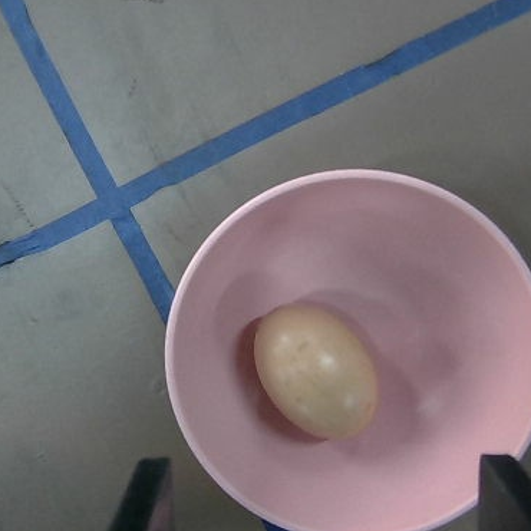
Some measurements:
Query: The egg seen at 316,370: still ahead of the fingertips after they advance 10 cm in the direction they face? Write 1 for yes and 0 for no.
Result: 0
